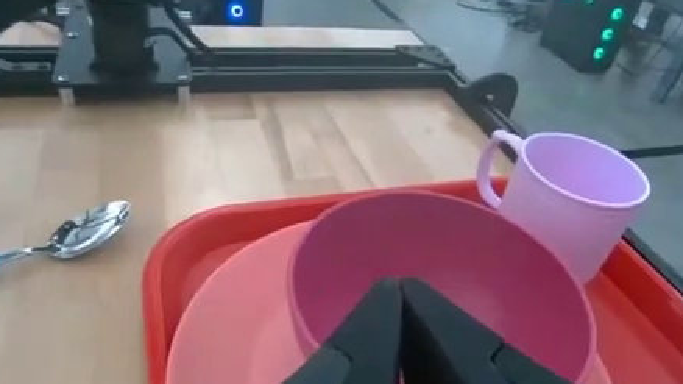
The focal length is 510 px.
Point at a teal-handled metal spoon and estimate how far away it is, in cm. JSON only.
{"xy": [83, 233], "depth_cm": 34.0}
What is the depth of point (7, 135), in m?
0.43
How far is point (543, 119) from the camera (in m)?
2.61
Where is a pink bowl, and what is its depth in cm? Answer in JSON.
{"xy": [429, 238], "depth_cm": 30.7}
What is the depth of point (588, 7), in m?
3.23
